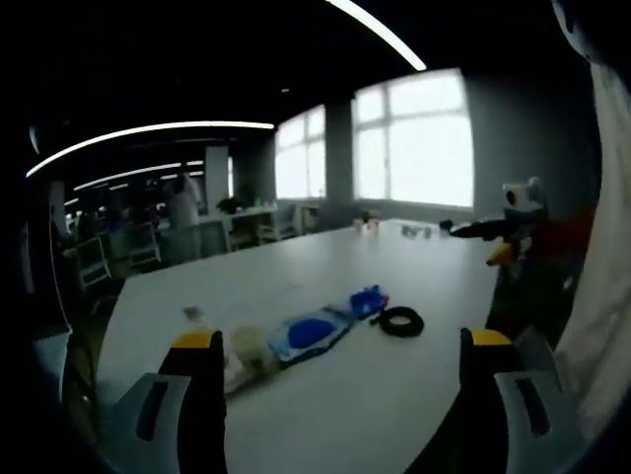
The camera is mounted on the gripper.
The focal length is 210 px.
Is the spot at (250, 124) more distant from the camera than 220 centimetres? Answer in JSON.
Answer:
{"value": true}
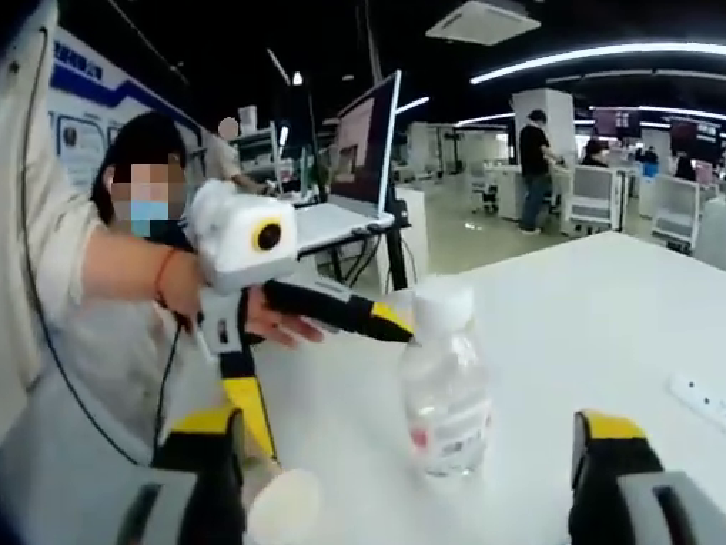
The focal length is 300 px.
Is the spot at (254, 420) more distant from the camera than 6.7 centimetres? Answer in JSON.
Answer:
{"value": true}
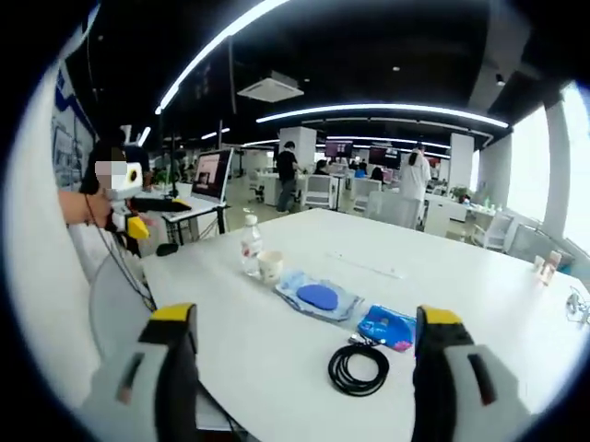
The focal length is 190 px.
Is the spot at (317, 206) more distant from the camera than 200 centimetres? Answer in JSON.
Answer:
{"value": true}
